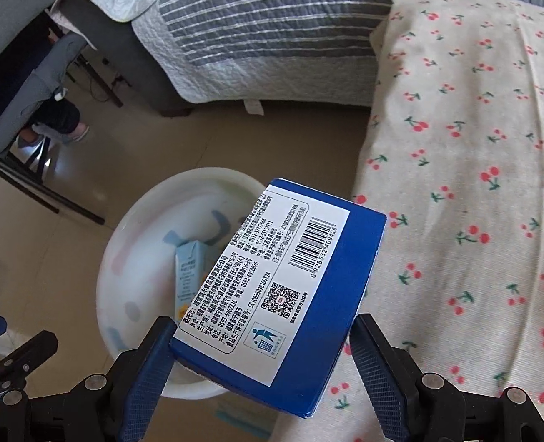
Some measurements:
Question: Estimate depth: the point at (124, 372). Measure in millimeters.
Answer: ~74 mm

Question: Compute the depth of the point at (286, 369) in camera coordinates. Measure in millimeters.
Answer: ~94 mm

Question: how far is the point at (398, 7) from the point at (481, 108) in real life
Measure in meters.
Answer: ~0.17 m

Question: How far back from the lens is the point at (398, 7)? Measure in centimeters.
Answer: ~25 cm

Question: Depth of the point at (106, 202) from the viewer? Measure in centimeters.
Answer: ~85 cm

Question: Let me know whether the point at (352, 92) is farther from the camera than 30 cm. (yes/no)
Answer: yes

